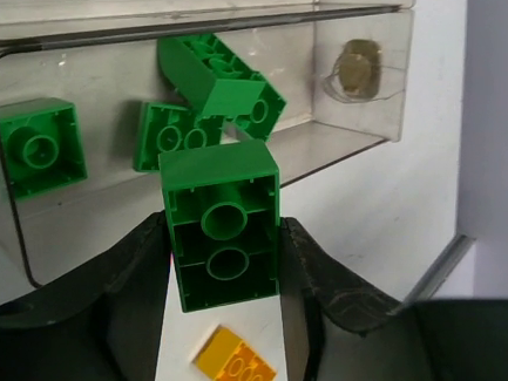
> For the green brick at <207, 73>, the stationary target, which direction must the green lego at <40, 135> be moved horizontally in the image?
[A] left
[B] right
B
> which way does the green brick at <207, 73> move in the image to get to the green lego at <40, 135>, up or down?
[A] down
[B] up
A
